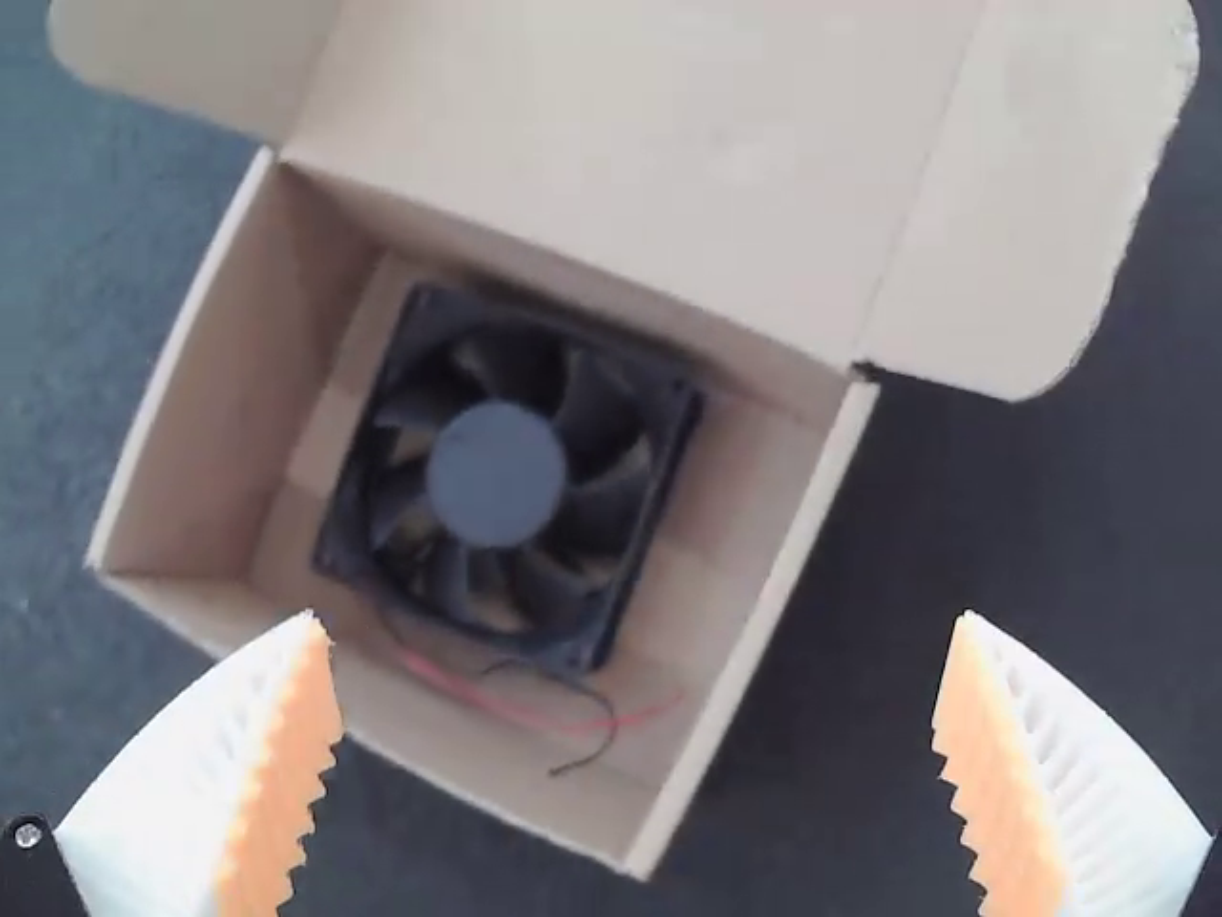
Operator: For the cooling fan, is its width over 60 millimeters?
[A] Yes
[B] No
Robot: A
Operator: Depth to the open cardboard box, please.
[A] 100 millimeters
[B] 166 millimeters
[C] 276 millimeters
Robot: C
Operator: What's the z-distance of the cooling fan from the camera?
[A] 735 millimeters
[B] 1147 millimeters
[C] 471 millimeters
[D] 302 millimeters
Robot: D
